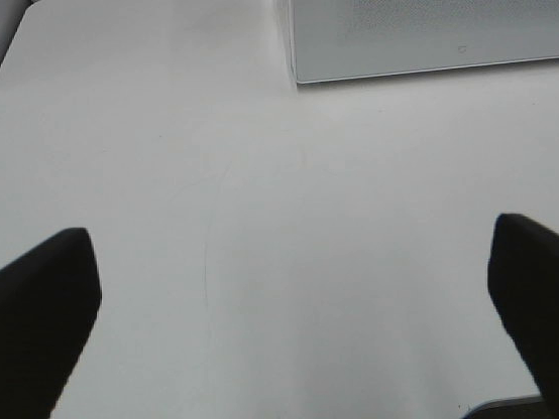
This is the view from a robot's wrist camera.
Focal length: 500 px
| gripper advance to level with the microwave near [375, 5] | 15 in |
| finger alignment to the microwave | right by 3 in / up by 1 in |
